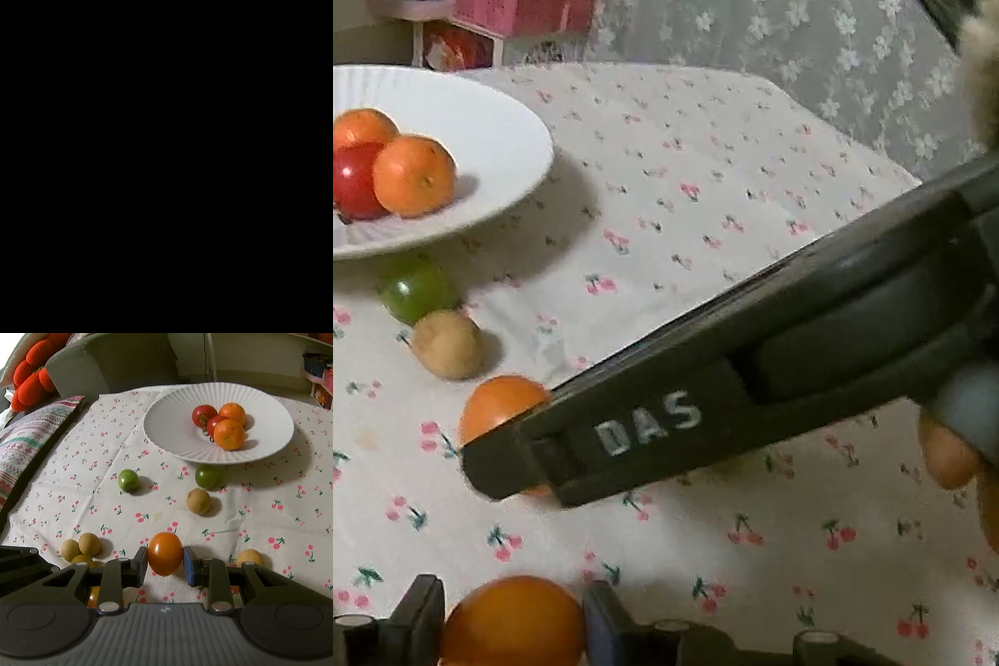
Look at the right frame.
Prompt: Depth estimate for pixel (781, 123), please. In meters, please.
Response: Looks like 0.551 meters.

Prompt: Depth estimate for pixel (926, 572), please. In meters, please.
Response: Looks like 0.235 meters.

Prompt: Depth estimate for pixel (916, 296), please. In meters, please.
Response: Looks like 0.093 meters.

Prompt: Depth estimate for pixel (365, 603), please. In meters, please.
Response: Looks like 0.170 meters.

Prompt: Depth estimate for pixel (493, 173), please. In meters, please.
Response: Looks like 0.317 meters.

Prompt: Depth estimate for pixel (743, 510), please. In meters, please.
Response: Looks like 0.235 meters.

